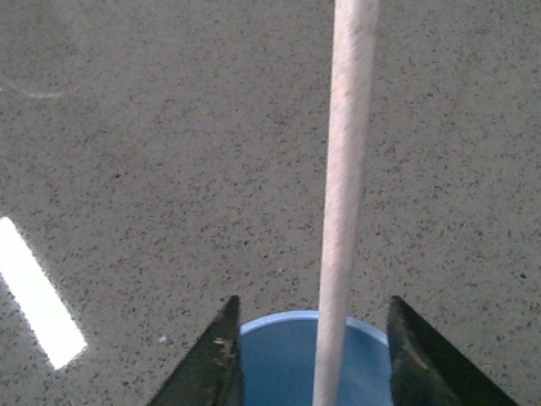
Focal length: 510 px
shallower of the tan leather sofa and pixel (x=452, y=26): No tan leather sofa in view
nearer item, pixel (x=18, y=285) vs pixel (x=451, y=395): pixel (x=451, y=395)
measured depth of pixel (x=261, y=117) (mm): 358
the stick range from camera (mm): 78
